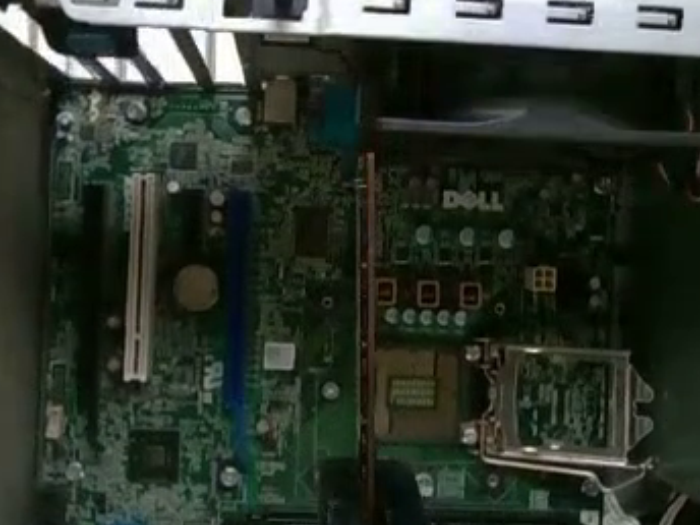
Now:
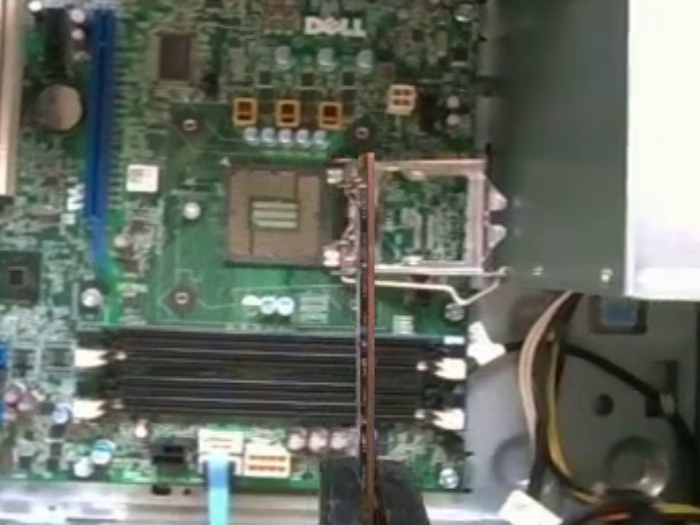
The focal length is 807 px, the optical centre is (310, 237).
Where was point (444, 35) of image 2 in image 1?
[582, 209]
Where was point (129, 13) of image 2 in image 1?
[264, 187]
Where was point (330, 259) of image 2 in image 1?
[468, 436]
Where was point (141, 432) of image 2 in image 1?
out of view
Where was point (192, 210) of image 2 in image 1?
[331, 390]
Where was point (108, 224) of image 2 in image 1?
[246, 403]
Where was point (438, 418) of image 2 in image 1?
out of view
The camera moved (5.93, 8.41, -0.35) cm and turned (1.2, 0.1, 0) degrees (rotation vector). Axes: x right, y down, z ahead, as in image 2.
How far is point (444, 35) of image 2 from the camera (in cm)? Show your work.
Same point in image 1: (582, 209)
Lens distortion: small
With the camera's turn undone = (582, 209) rotated by (-1.2, -0.1, 0) degrees = (580, 226)
Shift in y = 226 - 35 = 191 px
Pixels from centre = 226 - 237 = -11 px
Depth = (focal length * move down - pixels from centre * move ahead) / shift = (807 * 8.41 - (-11) * (-0.35)) / 191 = (6786.87 - 3.85) / 191 = 6783.02 / 191 = 35.5 cm
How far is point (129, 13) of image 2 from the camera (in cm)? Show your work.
Same point in image 1: (264, 187)
Lens distortion: small
With the camera's turn undone = (264, 187) rotated by (-1.2, -0.1, 0) degrees = (263, 204)
Shift in y = 204 - 13 = 191 px
Pixels from centre = 204 - 237 = -33 px
Depth = (focal length * move down - pixels from centre * move ahead) / shift = (807 * 8.41 - (-33) * (-0.35)) / 191 = (6786.87 - 11.55) / 191 = 6775.32 / 191 = 35.5 cm
